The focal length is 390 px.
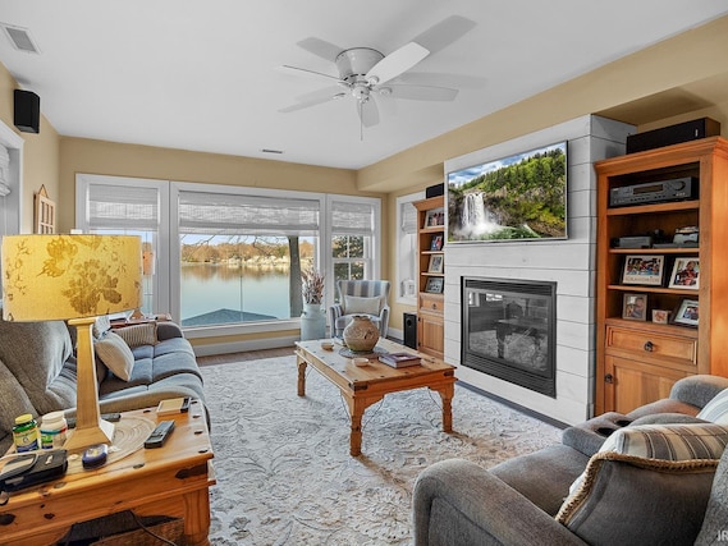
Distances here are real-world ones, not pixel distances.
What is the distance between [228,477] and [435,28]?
114 inches

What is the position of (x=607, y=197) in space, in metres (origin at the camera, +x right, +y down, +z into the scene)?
(1.78, -0.55, 2.94)

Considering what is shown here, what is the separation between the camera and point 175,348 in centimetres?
326

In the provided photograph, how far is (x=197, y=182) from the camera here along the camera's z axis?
16.2ft

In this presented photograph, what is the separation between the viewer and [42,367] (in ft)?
5.90

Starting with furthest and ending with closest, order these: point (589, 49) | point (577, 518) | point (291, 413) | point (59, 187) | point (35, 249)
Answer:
point (59, 187), point (291, 413), point (589, 49), point (35, 249), point (577, 518)

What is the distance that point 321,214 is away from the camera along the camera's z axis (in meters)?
5.80

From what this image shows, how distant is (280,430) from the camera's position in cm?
287

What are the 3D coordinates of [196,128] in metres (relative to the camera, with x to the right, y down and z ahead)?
(-1.76, -1.51, 4.02)

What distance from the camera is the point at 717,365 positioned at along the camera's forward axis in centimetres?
248

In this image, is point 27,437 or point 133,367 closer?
point 27,437

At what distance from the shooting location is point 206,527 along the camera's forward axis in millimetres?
1343

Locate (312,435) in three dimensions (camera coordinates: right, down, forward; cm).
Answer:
(-37, 116, 278)

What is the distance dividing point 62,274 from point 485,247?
3.35 metres

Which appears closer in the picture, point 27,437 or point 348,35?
point 27,437

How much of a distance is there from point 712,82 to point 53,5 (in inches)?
150

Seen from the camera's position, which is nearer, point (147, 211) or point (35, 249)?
point (35, 249)

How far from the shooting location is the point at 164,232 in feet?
15.7

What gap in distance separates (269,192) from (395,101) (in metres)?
2.60

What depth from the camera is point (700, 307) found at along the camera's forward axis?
2.49 metres

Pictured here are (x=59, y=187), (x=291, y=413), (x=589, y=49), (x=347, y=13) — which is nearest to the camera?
(x=347, y=13)

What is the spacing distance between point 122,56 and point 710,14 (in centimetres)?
356

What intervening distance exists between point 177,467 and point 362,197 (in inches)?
206
